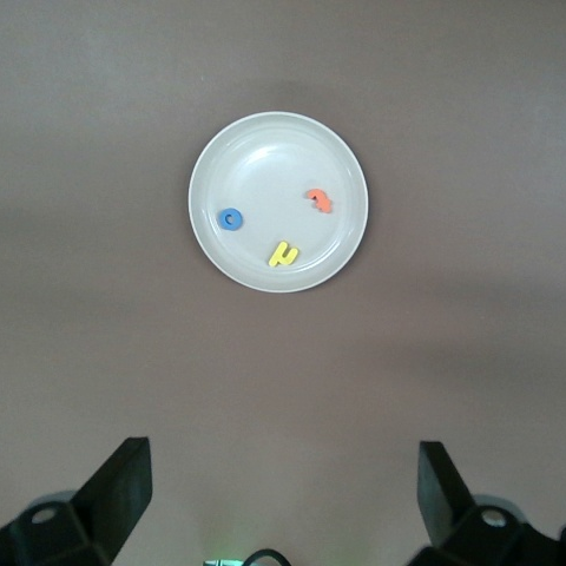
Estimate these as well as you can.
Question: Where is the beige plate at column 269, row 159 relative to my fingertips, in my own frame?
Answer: 41mm left, 159mm up, 370mm forward

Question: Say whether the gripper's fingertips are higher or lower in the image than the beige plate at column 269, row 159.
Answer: lower

